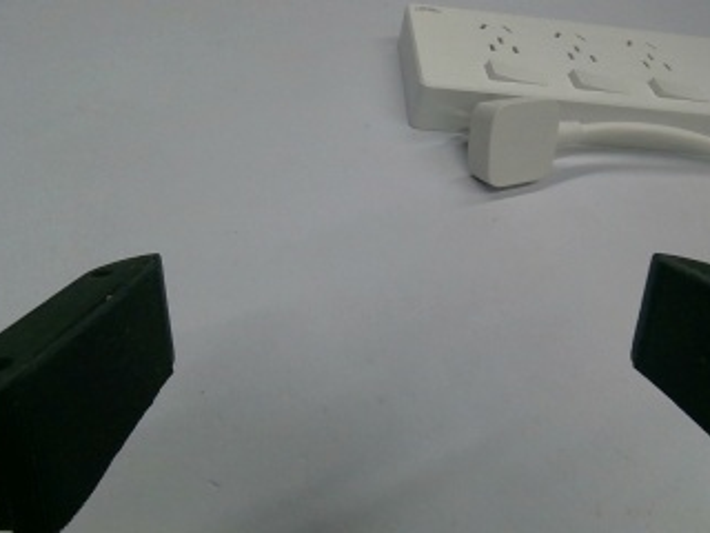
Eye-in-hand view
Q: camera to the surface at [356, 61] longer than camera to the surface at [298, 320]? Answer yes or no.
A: Yes
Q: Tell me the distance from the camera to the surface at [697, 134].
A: About 23.1 cm
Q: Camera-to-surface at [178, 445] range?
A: About 13.7 cm
